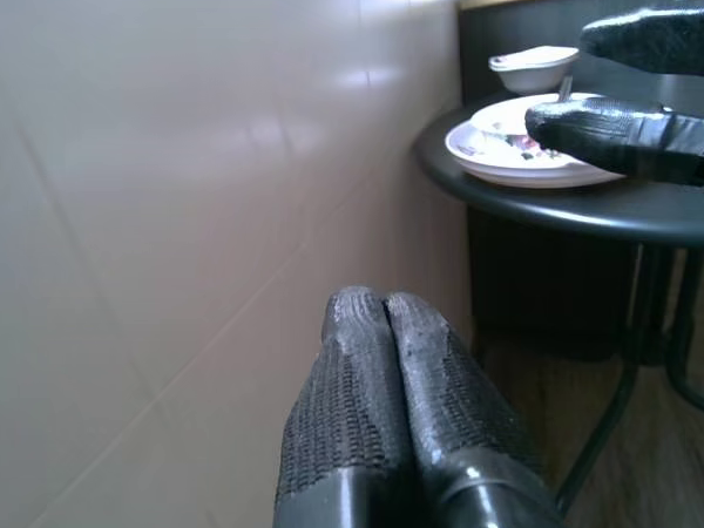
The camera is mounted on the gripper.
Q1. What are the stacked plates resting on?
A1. The round table

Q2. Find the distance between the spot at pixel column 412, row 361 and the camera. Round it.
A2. approximately 3 inches

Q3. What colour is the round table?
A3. Black

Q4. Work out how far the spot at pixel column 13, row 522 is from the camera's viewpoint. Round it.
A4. approximately 8 inches

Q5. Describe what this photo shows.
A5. A close-up view from a gripper looks along a pale, shiny wall toward a round table with used-looking dishes on it. Dark gripper fingers with a textured surface reach in from the bottom, and more dark fingertips appear at the upper right. A brown floor is visible beneath the table.

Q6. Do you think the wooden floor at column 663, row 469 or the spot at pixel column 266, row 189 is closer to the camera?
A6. the spot at pixel column 266, row 189

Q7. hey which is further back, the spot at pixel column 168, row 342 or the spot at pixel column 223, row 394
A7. the spot at pixel column 223, row 394

